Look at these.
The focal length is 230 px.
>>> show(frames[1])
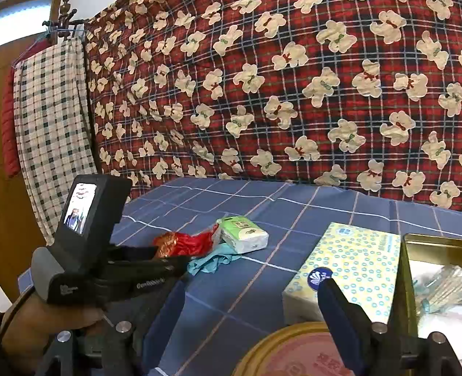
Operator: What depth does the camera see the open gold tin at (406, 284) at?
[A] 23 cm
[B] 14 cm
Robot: [B] 14 cm
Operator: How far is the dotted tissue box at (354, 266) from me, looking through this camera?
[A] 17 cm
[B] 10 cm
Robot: [A] 17 cm
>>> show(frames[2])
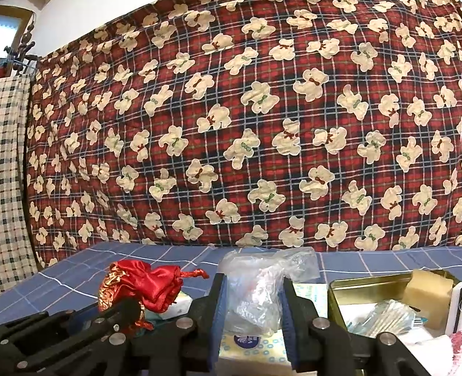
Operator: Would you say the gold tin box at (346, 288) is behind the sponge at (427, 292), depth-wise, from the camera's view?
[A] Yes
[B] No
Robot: [A] Yes
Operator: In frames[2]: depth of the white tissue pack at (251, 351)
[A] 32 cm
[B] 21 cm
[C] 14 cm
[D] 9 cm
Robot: [C] 14 cm
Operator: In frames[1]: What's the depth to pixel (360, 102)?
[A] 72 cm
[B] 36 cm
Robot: [B] 36 cm
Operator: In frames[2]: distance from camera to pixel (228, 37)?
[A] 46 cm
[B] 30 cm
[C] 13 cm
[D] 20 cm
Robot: [A] 46 cm
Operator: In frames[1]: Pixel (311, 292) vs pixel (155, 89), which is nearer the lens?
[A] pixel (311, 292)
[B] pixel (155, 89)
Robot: [A] pixel (311, 292)
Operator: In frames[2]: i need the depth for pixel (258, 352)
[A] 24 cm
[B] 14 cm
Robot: [B] 14 cm
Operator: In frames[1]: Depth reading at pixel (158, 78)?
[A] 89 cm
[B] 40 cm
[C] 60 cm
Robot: [C] 60 cm
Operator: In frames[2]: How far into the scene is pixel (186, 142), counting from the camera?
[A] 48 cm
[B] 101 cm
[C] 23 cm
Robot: [A] 48 cm
